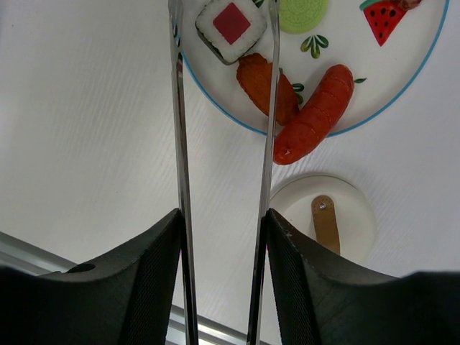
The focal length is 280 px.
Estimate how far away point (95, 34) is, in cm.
23.3
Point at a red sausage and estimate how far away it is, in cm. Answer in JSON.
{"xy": [316, 115], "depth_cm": 21.0}
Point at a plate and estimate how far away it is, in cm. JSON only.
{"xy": [345, 43], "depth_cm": 22.7}
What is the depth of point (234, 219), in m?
0.280
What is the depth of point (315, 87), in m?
0.237
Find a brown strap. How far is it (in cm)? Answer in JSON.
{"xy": [327, 215], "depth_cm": 24.5}
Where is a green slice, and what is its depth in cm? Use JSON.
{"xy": [302, 13], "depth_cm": 21.8}
